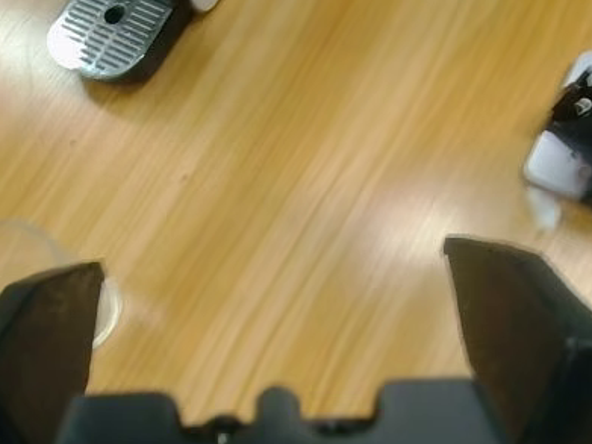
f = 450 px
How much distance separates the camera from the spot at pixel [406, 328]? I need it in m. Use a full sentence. The distance from the camera to the spot at pixel [406, 328] is 0.301 m.
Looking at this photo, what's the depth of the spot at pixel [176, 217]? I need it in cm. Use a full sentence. The spot at pixel [176, 217] sits 33.7 cm from the camera.
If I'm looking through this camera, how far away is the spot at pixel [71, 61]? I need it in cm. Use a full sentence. Relative to the camera, the spot at pixel [71, 61] sits at a depth of 35.6 cm.
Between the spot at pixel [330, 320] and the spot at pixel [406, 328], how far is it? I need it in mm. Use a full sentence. The spot at pixel [406, 328] and the spot at pixel [330, 320] are 51 mm apart.
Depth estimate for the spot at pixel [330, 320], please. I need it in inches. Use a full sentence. Looking through the camera, the spot at pixel [330, 320] is about 12.0 in away.
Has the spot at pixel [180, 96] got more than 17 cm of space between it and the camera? yep
